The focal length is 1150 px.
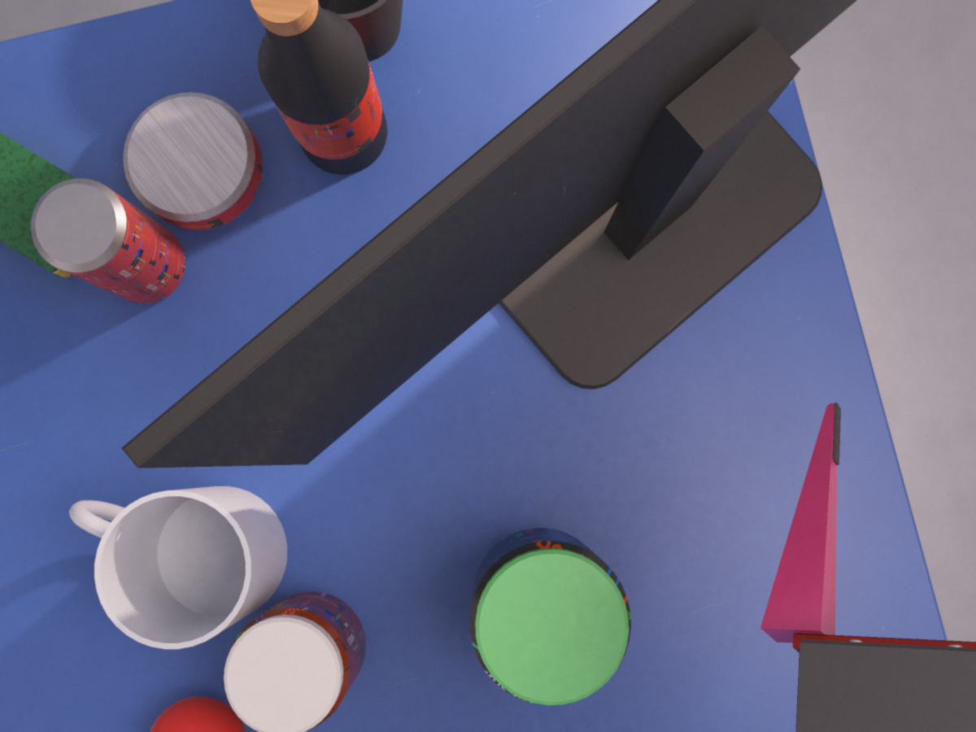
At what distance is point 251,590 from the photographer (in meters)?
0.652

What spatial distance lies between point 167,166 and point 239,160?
0.046 meters

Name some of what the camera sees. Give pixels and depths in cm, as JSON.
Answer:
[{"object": "can", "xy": [193, 161], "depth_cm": 74.0}, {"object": "monitor", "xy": [520, 215], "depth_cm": 46.8}]

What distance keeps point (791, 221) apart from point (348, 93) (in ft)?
1.016

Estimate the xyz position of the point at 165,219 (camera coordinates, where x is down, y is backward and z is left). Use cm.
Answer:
(-9.5, -74.9, 20.9)

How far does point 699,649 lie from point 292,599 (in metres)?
0.264

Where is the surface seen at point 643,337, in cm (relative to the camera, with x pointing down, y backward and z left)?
(-1.9, -75.6, -10.2)

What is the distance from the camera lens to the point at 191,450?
0.388 meters

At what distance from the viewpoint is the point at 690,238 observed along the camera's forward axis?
761 mm

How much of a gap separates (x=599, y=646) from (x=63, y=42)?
534 mm

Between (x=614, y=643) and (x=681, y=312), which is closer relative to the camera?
(x=614, y=643)

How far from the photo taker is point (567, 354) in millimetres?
755

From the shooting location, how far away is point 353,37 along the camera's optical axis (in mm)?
629

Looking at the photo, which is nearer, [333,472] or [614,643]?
[614,643]

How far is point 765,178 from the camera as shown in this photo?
764 millimetres

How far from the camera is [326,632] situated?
0.650 m

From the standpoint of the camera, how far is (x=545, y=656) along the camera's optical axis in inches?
23.79

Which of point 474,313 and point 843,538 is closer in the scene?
point 474,313
